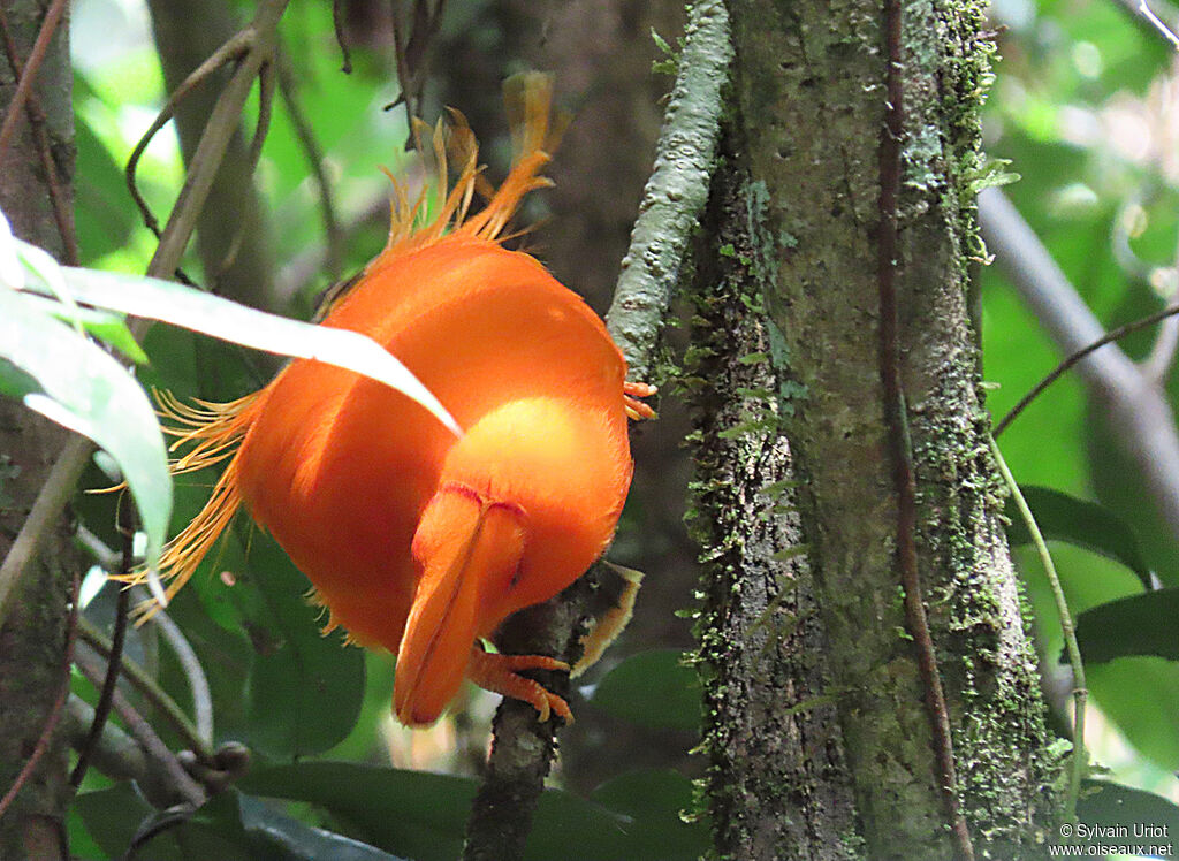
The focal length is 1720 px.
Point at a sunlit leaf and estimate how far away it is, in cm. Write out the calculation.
Pixel: (249, 327)
Edge pixels: (61, 271), (457, 426)
Span in the image = sqrt((457 - 61)^2 + (426 - 271)^2) = 425 px
Physical span: about 12.5 cm
Distance = focal length * physical span / span in the image = 1720 * 12.5 / 425 = 50.6 cm
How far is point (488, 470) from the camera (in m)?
0.672
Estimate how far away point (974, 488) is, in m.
0.684
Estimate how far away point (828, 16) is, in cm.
62.1
